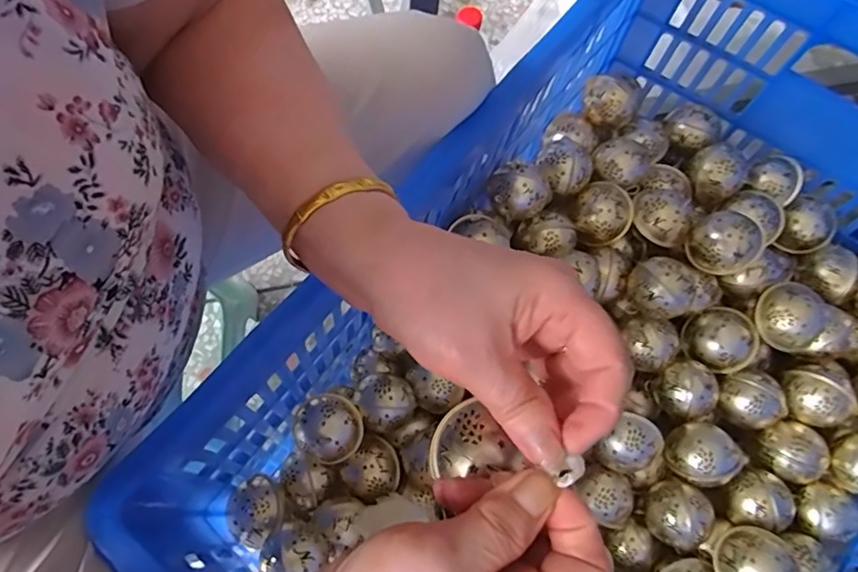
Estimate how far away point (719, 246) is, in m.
0.492
